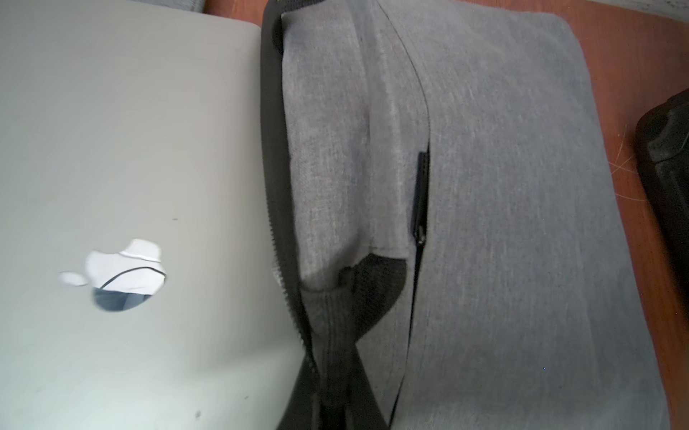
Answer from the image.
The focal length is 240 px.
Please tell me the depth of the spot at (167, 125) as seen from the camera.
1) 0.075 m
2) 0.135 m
2) 0.135 m
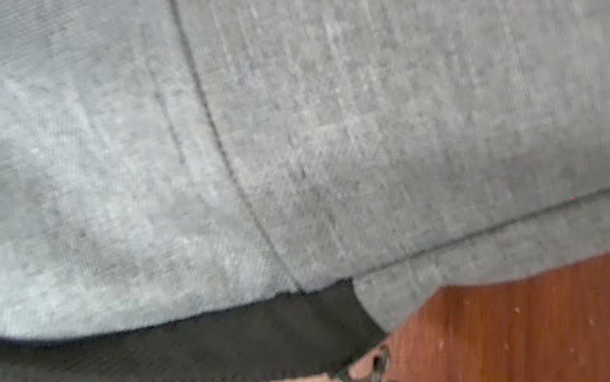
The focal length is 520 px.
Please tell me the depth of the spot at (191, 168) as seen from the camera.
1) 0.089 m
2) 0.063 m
1) 0.089 m
